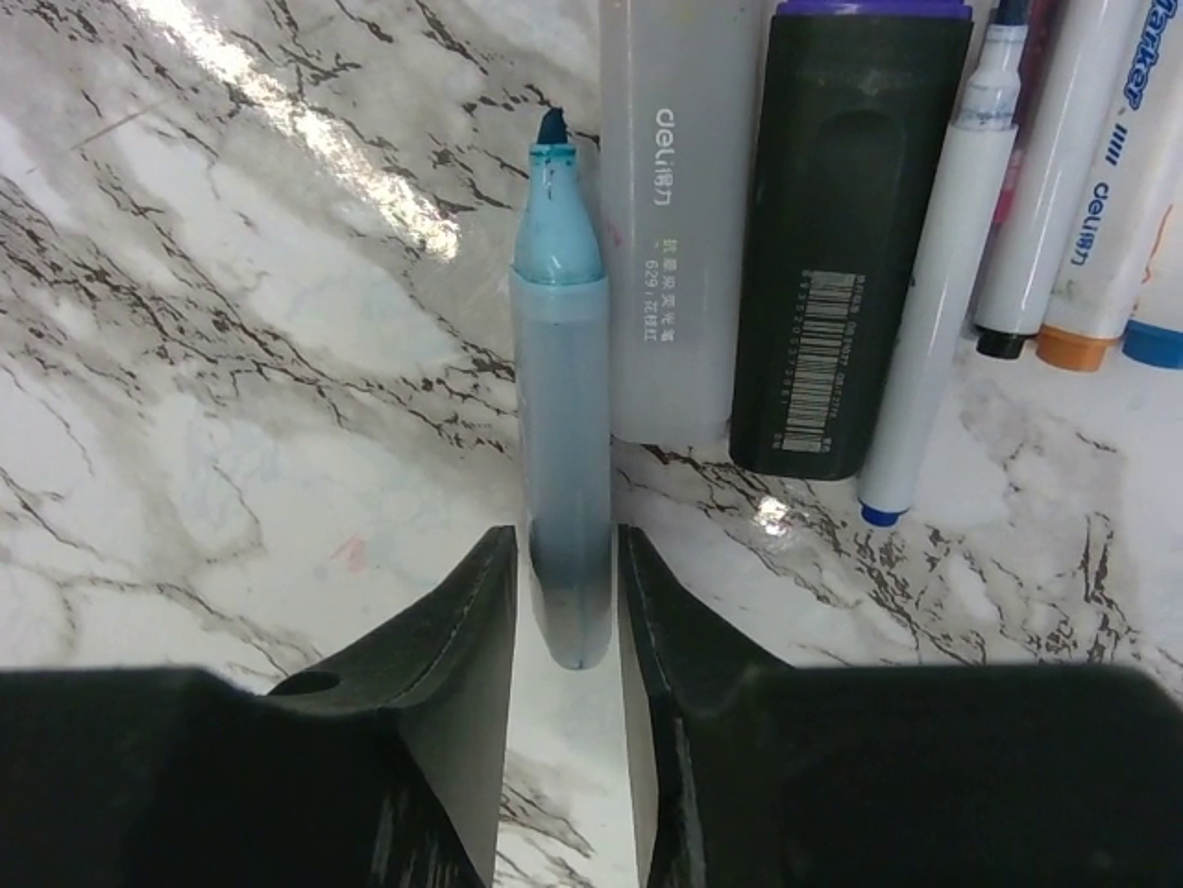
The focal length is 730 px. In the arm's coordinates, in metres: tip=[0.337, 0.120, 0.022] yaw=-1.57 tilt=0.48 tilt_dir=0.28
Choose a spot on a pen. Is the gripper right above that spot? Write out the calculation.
Pen: pixel (557, 276)
Spot straight below the gripper: (566, 543)
Error right in the picture ≈ 0.003 m
Error up in the picture ≈ 0.057 m
Picture right, in the arm's axes = (cos(yaw), sin(yaw)) = (cos(-1.57), sin(-1.57)) = (0.001, -1.000)
Picture up, in the arm's axes = (-sin(yaw), cos(yaw)) = (1.000, 0.001)
Move = error right × picture right + error up × picture up = 0.003 × (0.001, -1.000) + 0.057 × (1.000, 0.001) = (0.057, -0.003) m
New position = tip + move = (0.337, 0.120) + (0.057, -0.003) = (0.394, 0.117) m
Distance to move = √(0.057² + (-0.003)²) = 0.057 m
Lined up (within 0.02 m)? 0.057 ≥ 0.02, so no
